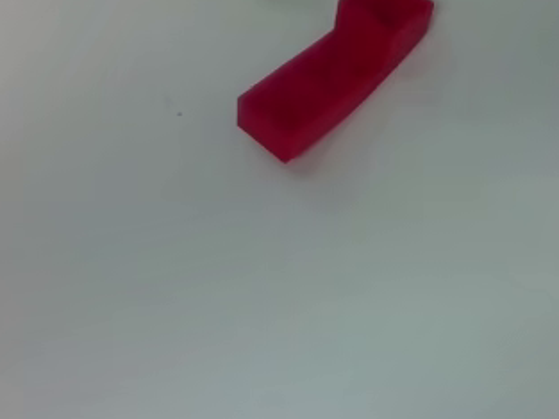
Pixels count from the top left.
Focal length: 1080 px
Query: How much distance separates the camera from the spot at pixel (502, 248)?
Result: about 227 mm
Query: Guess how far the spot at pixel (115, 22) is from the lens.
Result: about 261 mm
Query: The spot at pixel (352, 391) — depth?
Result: about 220 mm
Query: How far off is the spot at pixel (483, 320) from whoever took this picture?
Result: about 222 mm
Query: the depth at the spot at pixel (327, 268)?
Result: about 231 mm
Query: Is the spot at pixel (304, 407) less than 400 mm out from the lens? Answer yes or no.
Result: yes
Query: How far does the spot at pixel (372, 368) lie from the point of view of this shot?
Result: about 221 mm
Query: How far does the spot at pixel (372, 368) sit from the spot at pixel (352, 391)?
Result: about 6 mm
